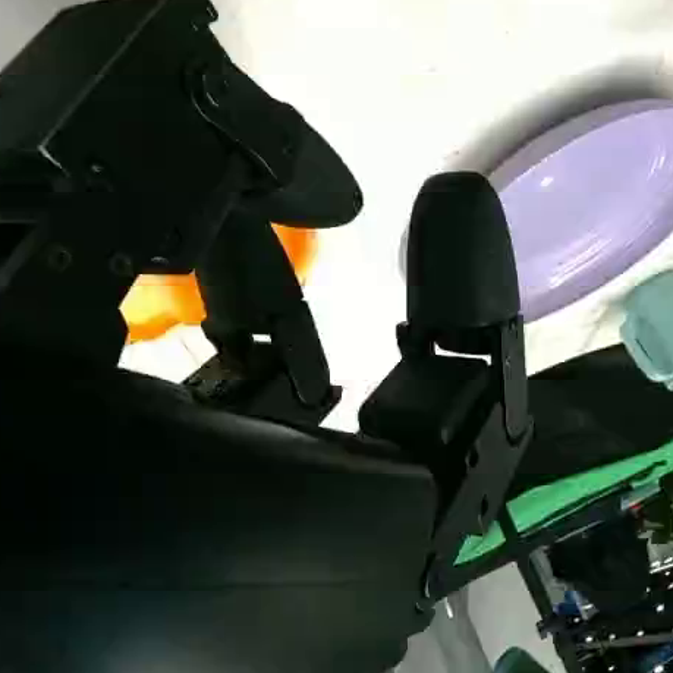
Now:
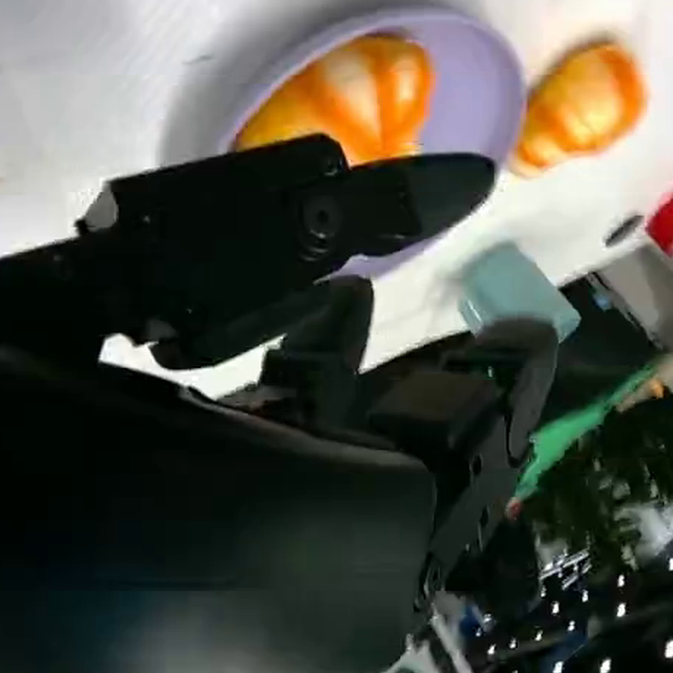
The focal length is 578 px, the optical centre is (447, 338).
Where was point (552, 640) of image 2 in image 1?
[654, 638]
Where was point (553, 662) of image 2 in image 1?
[654, 661]
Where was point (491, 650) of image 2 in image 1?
[590, 638]
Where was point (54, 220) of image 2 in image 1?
[325, 280]
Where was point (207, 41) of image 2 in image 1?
[464, 144]
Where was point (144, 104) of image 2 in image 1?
[408, 194]
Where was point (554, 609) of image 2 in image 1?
[659, 607]
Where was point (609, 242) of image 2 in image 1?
out of view
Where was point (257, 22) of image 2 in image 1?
[504, 125]
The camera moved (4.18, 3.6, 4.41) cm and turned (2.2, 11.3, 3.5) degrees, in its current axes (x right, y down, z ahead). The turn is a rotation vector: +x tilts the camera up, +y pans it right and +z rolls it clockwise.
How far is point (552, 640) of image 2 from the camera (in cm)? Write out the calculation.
In image 1: (654, 638)
Lens distortion: small
With the camera's turn undone = (654, 638) rotated by (-2.2, -11.3, -3.5) degrees = (553, 641)
Parallax in x = 553 - 552 = 1 px, too small to triangulate
Depth by eye ≈ 504.5 cm
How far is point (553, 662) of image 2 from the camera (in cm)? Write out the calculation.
In image 1: (654, 661)
Lens distortion: small
With the camera's turn undone = (654, 661) rotated by (-2.2, -11.3, -3.5) degrees = (554, 663)
Parallax in x = 554 - 553 = 1 px, too small to triangulate
Depth by eye ≈ 503.3 cm
